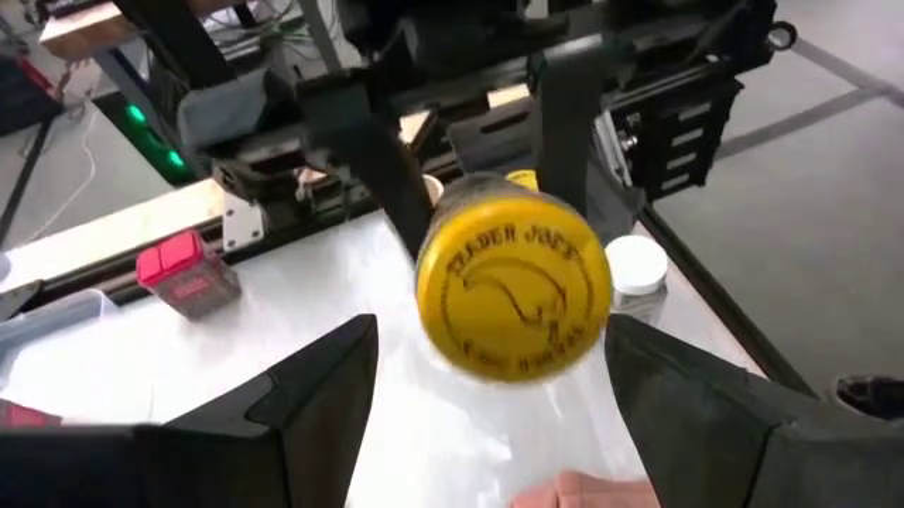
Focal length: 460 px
Q: If the robot kept only the right half of the image, would the white-lidded jar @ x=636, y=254 still be visible?
[A] yes [B] no
A: [A]
Q: A time-of-flight sensor at the camera times light round trips. Which gives the shorter round trip: the lid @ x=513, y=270 or the white-lidded jar?
[A] the white-lidded jar [B] the lid
A: [B]
